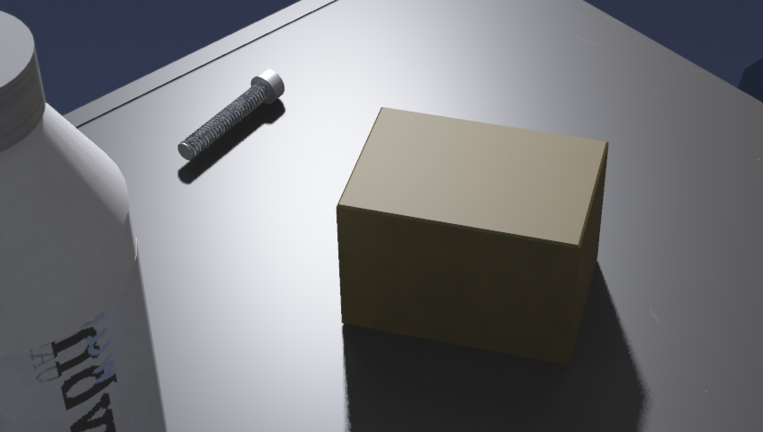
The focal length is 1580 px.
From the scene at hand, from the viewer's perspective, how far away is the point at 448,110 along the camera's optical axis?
0.468 meters

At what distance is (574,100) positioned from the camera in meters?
0.470

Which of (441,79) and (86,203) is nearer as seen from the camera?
(86,203)

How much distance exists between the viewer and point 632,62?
0.484 meters

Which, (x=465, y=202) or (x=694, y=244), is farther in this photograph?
(x=694, y=244)

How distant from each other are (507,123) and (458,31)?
4.9 cm

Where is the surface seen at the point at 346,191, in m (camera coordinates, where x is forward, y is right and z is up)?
(0.379, -0.008, 0.006)

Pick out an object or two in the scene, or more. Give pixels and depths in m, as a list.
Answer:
- block (471,233): 0.369 m

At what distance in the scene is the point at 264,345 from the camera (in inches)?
15.63

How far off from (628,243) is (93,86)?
8.872ft

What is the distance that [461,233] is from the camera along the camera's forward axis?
370 millimetres

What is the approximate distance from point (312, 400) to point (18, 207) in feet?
0.388

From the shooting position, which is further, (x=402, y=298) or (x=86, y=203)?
(x=402, y=298)

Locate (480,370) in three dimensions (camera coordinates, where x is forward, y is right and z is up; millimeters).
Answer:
(389, 24, -38)

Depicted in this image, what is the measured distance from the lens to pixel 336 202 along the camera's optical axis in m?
0.437

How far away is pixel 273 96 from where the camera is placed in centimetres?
46.8

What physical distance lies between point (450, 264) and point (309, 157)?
8.8 centimetres

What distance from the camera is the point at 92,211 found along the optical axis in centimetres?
29.6
